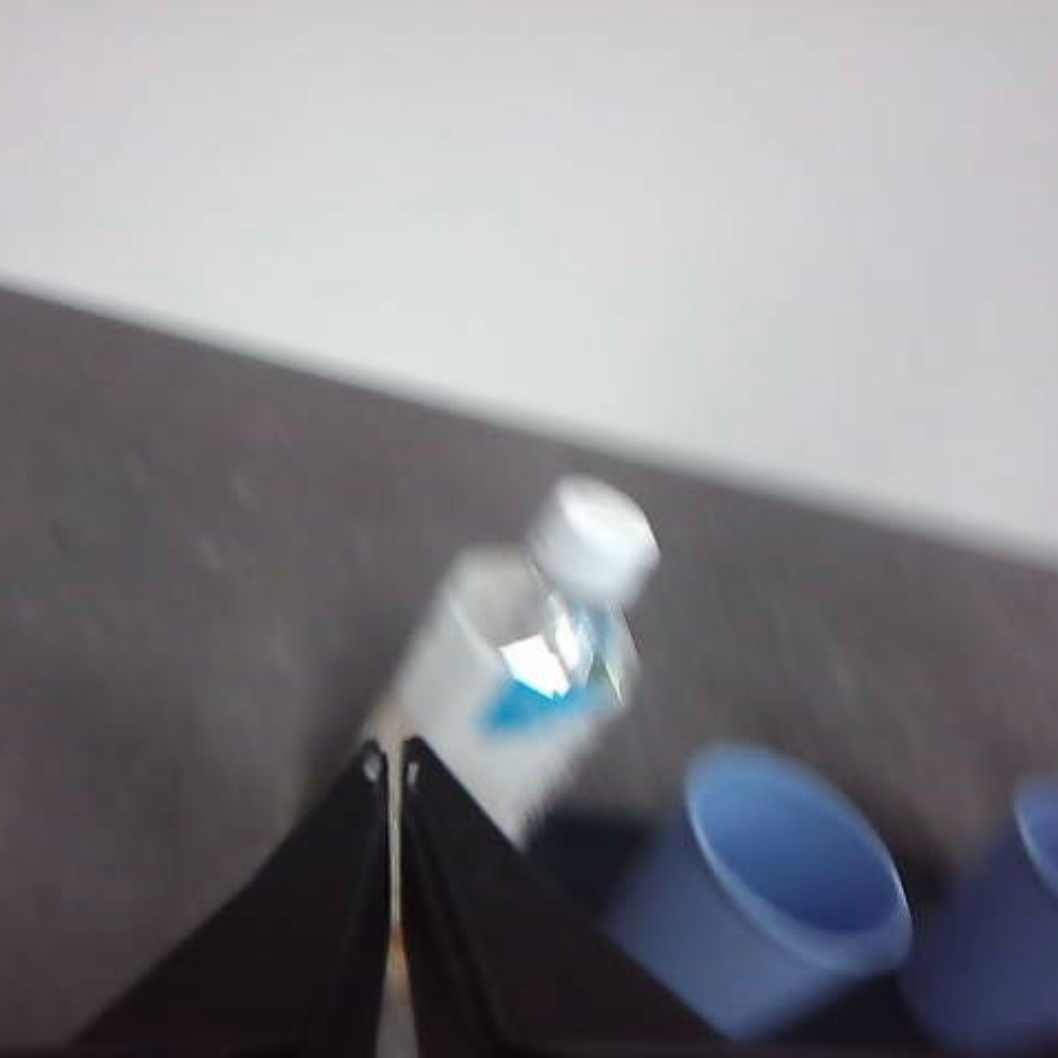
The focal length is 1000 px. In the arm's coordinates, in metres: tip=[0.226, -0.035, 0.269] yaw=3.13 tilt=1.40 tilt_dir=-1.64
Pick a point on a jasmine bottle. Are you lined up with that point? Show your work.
Jasmine bottle: at (530, 684)
Spot straight below the gripper: below the picture
Offset right in the picture ≈ 0.063 m
Offset up in the picture ≈ 0.124 m
Picture right, in the arm's axes = (cos(yaw), sin(yaw)) = (cos(3.13), sin(3.13)) = (-1.000, 0.012)
Picture up, in the arm's axes = (-sin(yaw), cos(yaw)) = (-0.012, -1.000)
Move = offset right · picture right + offset up · picture up = 0.063 · (-1.000, 0.012) + 0.124 · (-0.012, -1.000) = (-0.064, -0.123) m
Target = tip + move = (0.226, -0.035) + (-0.064, -0.123) = (0.162, -0.158) m
Distance to move = √((-0.064)² + (-0.123)²) = 0.139 m
Lined up (within 0.02 m)? 0.139 ≥ 0.02, so no
